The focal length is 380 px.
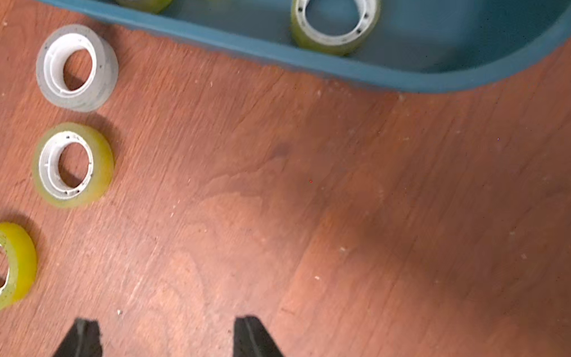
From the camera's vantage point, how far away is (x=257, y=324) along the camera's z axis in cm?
9.9

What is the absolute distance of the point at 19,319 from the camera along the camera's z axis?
209mm

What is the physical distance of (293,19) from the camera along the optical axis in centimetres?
19.4

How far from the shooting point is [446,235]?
212 millimetres

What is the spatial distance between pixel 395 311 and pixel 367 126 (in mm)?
83

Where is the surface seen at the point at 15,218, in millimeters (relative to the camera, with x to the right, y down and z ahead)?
(-170, 26, 209)

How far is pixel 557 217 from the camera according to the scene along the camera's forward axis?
213 millimetres

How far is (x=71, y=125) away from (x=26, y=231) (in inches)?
2.93

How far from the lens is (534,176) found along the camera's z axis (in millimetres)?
212

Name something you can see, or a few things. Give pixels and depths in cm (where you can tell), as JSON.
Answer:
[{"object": "bare counter", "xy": [407, 233], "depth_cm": 21.2}, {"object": "storage box", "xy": [231, 45]}, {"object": "pale roll", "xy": [104, 69], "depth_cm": 19.2}]

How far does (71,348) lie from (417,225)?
0.567 feet

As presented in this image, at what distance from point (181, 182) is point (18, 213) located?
0.111 metres

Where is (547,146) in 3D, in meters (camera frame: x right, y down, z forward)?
(0.112, -0.016, 0.212)

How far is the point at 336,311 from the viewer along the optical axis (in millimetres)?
212

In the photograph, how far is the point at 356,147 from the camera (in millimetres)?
211
